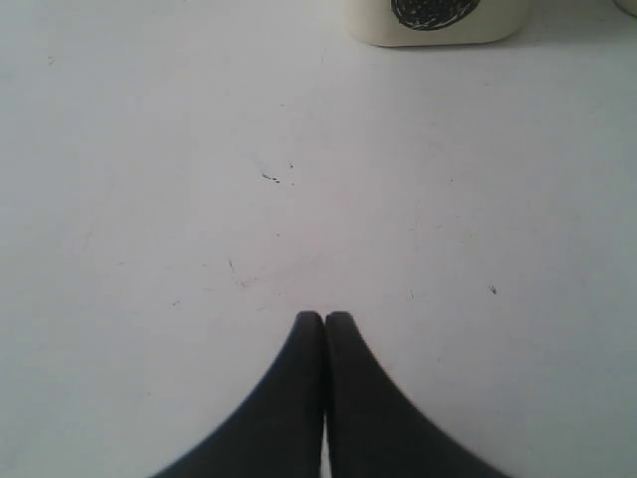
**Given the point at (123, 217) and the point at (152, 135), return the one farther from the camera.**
The farther one is the point at (152, 135).

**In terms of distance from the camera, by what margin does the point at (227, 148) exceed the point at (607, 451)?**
by 14.4 centimetres

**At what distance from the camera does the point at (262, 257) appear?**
Somewhere near 26.9 centimetres.

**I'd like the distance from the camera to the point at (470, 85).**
About 37.1 centimetres from the camera.

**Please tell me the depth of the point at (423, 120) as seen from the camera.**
Roughly 34.5 centimetres from the viewpoint.

